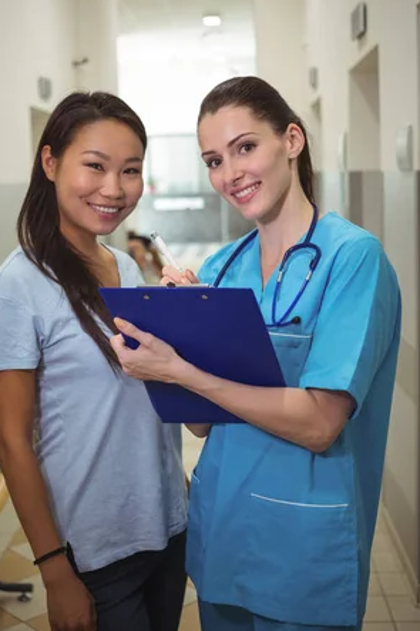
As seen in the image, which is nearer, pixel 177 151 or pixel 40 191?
pixel 40 191

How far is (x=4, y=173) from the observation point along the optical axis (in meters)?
4.94

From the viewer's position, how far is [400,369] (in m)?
3.38

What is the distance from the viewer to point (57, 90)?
6.41 meters

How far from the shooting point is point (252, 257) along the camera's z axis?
152 cm

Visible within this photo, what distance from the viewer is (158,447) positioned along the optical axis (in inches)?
60.5

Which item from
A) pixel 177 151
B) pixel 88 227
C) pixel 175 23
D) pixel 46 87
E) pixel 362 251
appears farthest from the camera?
pixel 177 151

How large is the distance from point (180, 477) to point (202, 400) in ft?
1.16

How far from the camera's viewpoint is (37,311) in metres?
1.41

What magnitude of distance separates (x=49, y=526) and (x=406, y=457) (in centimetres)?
217

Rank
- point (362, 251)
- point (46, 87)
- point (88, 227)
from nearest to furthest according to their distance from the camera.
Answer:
point (362, 251), point (88, 227), point (46, 87)

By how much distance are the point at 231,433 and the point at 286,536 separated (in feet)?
0.61

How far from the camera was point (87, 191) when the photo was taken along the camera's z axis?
1.48 m

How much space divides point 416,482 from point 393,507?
0.60m

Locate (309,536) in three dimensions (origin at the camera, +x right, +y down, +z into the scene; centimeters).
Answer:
(16, 35, 133)

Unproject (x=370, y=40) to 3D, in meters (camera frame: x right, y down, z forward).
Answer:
(0.73, -1.25, 3.75)

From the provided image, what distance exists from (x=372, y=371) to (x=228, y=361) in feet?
0.73

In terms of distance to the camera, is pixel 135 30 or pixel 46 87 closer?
pixel 46 87

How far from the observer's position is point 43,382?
1.45m

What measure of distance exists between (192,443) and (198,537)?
3.76 metres

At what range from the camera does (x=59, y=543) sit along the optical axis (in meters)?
1.42

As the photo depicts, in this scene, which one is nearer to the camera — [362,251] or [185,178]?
[362,251]

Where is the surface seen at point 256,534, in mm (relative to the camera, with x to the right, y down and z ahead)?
(77, 360, 1374)
